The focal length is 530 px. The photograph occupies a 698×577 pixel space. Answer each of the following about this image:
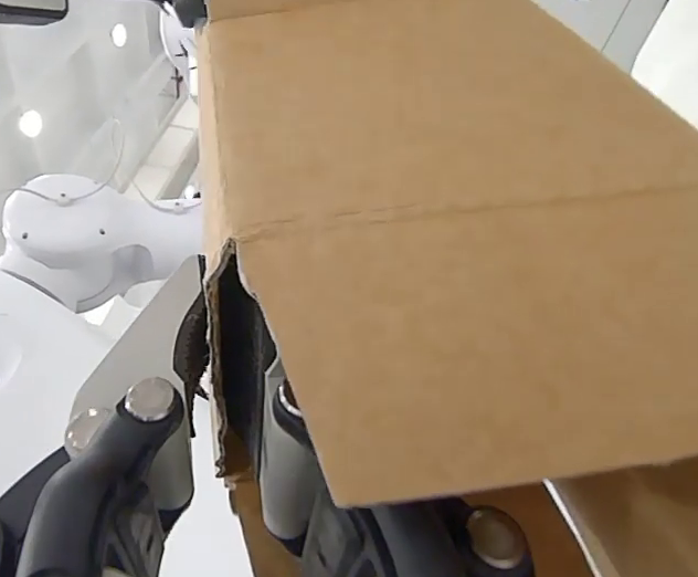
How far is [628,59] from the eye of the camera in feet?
2.893

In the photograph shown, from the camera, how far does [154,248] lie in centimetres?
50.7

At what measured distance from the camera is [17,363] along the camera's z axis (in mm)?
323

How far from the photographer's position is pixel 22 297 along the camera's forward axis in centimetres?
35.7

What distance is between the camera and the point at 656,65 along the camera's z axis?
0.538 m

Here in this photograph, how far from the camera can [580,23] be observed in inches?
33.56

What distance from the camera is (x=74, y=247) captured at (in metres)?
0.460

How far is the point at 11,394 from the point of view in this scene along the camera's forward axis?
0.311m
